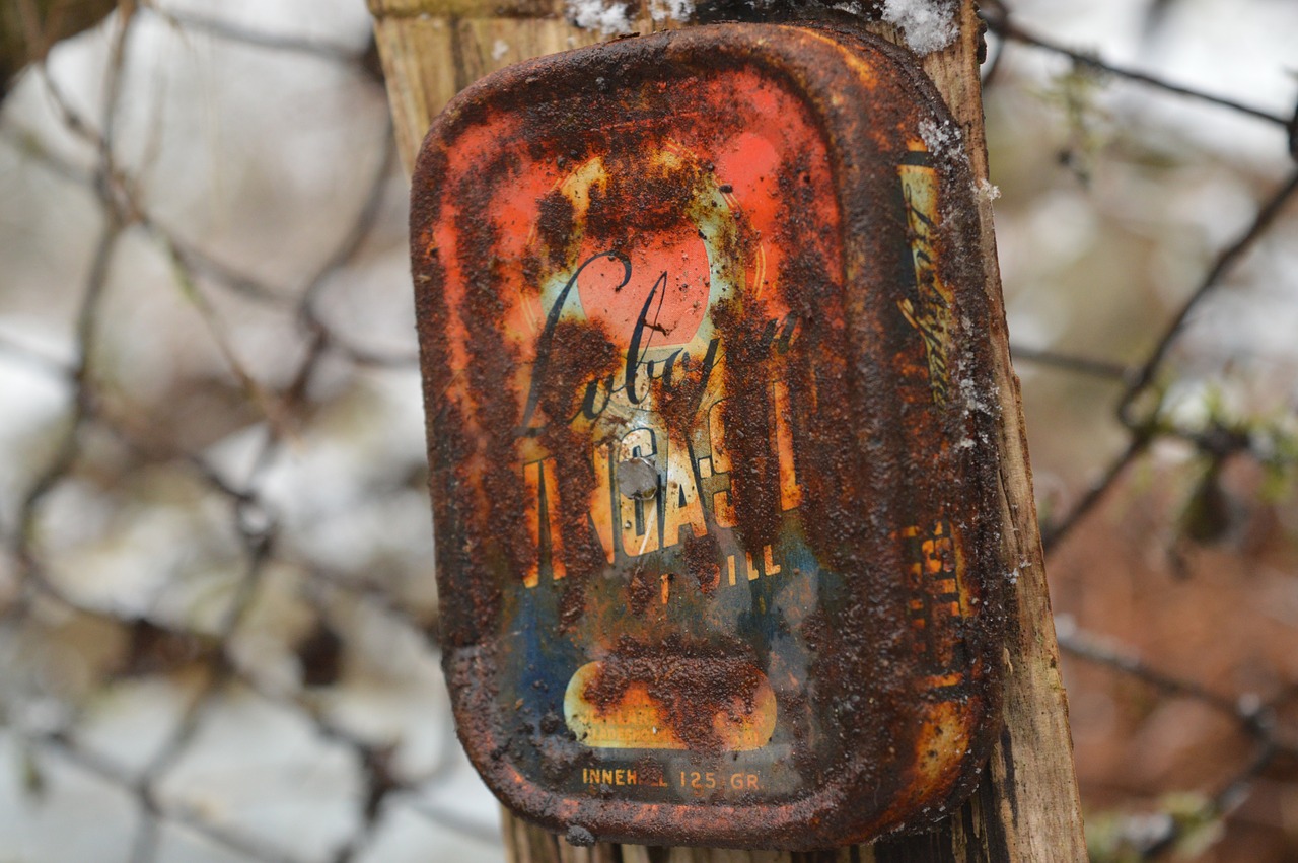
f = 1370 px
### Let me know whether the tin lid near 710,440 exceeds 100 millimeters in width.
No.

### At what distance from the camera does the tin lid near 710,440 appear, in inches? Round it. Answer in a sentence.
The tin lid near 710,440 lies at roughly 7 inches from the camera.

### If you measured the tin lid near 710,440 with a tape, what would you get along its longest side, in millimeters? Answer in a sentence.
Lengthwise, the tin lid near 710,440 comes in at around 103 millimeters.

